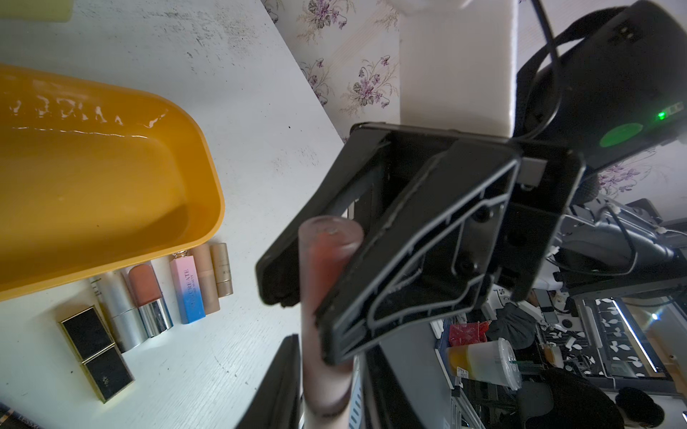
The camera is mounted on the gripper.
To bring the tool in line with the orange tray at column 111, row 194, nudge it left.
Measured along the approach axis, the fingertips are short of the orange tray at column 111, row 194 by 17.7 centimetres.
